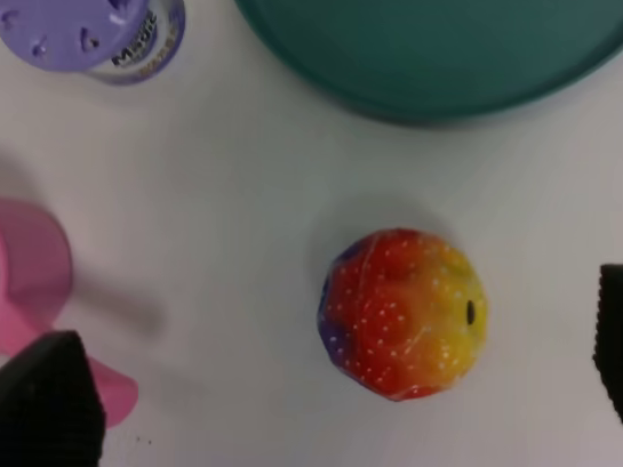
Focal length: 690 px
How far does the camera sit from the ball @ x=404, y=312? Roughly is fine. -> 0.25 metres
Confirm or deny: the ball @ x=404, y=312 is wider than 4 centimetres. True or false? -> true
